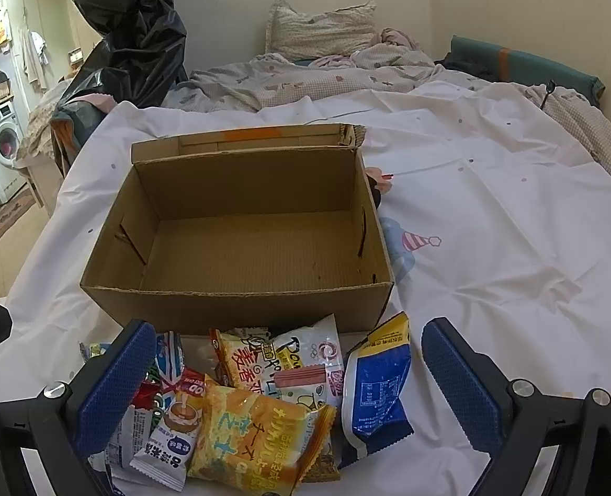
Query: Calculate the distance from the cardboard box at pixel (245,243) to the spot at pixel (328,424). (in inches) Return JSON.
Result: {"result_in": 10.4}
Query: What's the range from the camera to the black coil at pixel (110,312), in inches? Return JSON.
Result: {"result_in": null}
